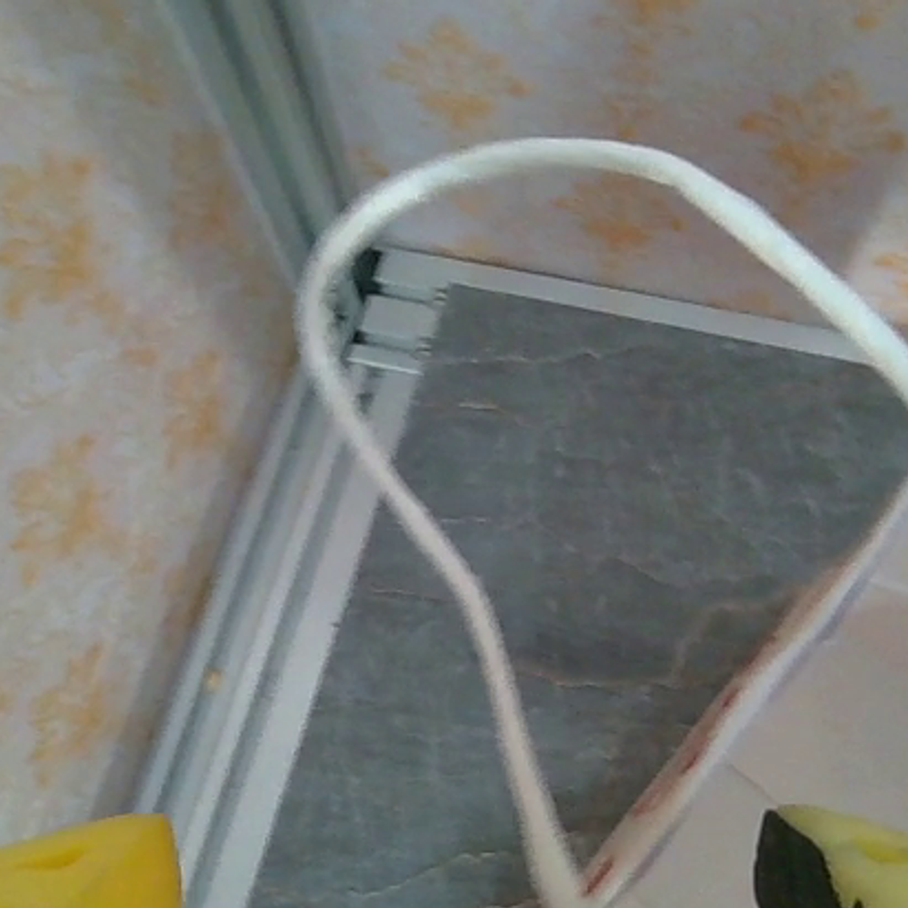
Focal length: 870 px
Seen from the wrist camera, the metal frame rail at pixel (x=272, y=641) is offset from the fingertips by 3.3 inches to the left.
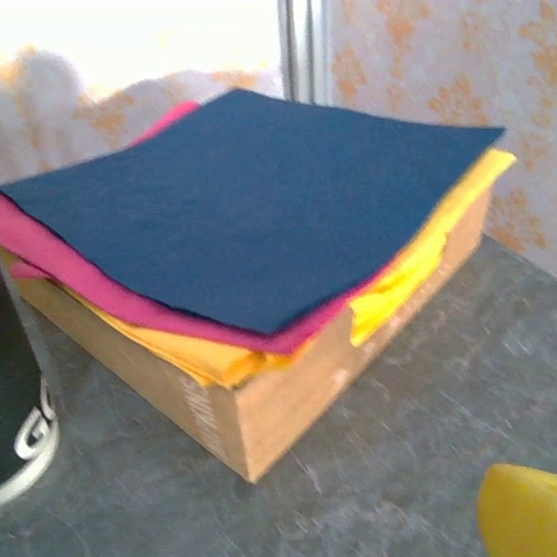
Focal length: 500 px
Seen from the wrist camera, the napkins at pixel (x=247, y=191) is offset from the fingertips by 0.4 inches to the right.
